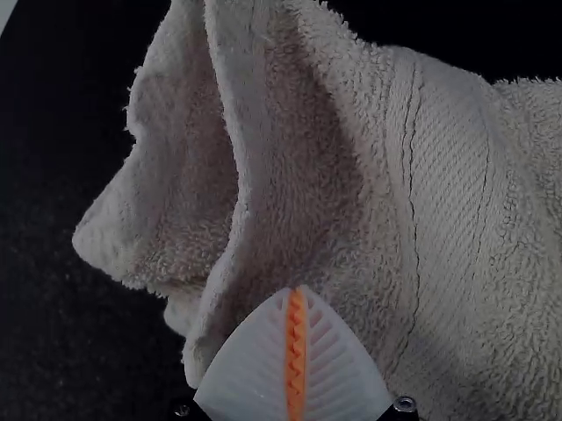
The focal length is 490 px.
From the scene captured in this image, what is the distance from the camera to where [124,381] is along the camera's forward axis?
197 millimetres

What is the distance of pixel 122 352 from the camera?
0.200 meters

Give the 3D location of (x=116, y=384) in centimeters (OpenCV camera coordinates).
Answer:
(-7.9, 7.6, 19.9)

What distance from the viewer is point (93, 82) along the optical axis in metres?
0.251

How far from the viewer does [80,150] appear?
0.242 metres

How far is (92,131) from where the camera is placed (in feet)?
0.786

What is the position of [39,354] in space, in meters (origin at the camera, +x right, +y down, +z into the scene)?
(-0.142, 0.078, 0.233)

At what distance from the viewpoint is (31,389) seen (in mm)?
234

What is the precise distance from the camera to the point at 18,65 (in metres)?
0.323

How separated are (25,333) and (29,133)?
134 millimetres

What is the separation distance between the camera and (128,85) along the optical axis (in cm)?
23.1

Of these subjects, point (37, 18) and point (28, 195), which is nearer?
point (28, 195)

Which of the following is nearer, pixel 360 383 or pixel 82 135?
pixel 360 383

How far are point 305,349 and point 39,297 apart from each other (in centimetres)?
19.4

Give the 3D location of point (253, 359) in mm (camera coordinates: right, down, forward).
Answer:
(-8, 34, 113)

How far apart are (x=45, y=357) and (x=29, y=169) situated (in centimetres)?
12.1

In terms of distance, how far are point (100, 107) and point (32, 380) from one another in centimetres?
16.5

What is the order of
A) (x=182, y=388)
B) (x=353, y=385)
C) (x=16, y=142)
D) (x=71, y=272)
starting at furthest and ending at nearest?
(x=16, y=142) → (x=71, y=272) → (x=182, y=388) → (x=353, y=385)

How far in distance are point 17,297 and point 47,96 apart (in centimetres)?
13.4

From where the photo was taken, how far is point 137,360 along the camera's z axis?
0.638 ft

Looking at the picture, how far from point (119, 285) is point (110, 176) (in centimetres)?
5.5

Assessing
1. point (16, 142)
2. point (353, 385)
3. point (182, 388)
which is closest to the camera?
point (353, 385)

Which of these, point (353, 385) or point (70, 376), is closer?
point (353, 385)
